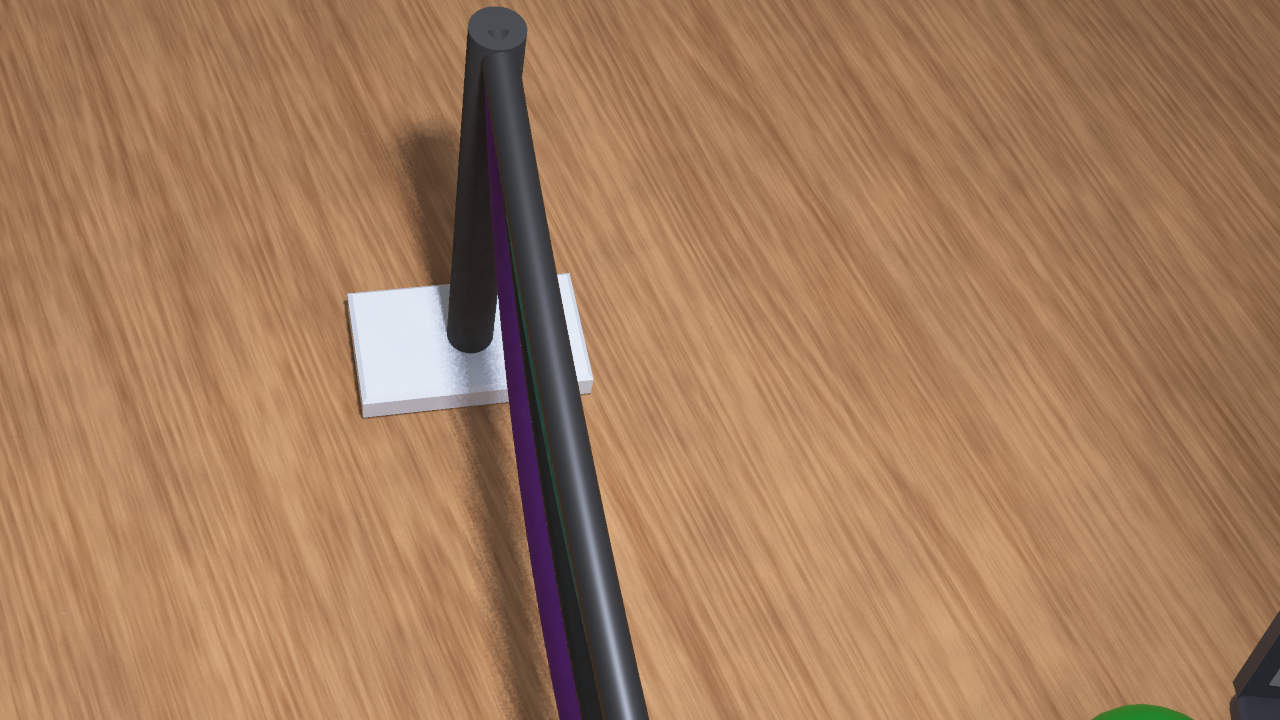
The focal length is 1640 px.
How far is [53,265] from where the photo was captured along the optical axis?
0.719 m

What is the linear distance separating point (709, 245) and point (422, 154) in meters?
0.143

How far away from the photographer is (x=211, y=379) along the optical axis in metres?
0.699

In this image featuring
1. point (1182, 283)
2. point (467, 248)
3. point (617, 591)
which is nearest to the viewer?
point (617, 591)

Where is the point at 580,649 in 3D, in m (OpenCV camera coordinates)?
(-0.019, 0.092, 0.519)

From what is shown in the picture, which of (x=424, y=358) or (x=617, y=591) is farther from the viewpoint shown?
(x=424, y=358)

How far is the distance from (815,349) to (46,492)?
1.104ft

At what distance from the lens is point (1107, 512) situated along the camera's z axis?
0.725m

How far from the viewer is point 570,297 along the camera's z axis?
729mm

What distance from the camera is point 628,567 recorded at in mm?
679

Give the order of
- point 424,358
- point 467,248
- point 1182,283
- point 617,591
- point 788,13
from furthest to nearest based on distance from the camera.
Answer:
point 788,13 → point 1182,283 → point 424,358 → point 467,248 → point 617,591

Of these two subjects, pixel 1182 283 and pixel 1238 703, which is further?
pixel 1182 283

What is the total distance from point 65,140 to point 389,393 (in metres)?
0.207

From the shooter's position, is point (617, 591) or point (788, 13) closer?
point (617, 591)

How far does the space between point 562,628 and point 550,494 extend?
52mm

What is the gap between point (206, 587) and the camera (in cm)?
64.9

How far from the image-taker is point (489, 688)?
64.2cm

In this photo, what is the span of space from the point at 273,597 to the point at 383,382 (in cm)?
10.2

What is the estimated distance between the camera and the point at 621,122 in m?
0.808

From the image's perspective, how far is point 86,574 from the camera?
64.5 cm

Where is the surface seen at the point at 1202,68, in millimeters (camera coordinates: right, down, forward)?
(303, -157, 884)

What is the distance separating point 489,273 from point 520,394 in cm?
9.3

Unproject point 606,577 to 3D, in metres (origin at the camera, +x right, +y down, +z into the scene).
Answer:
(-0.010, 0.063, 0.475)
